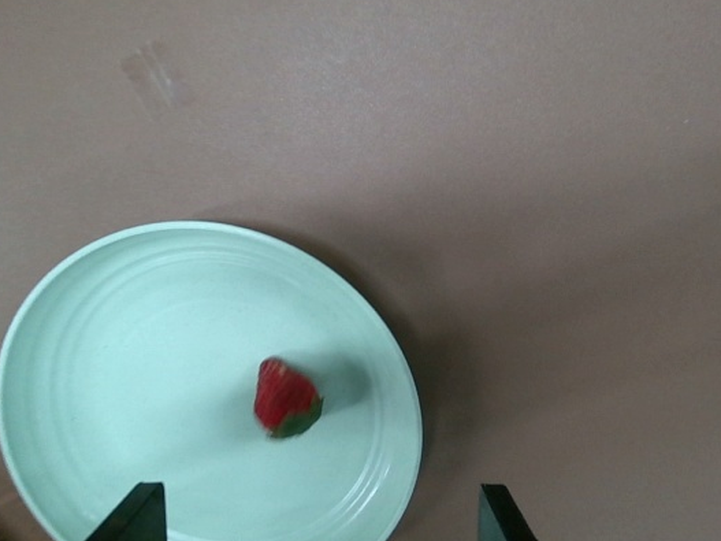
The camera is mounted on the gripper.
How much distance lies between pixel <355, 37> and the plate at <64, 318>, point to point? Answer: Roughly 182 mm.
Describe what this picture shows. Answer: A red strawberry with a green top sits on a pale mint-green plate on a brown surface, with two dark gripper fingertips visible at the bottom edge.
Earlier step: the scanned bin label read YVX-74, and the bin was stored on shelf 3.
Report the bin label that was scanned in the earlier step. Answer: The scanned bin label was YVX-74.
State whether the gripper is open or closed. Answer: It is open.
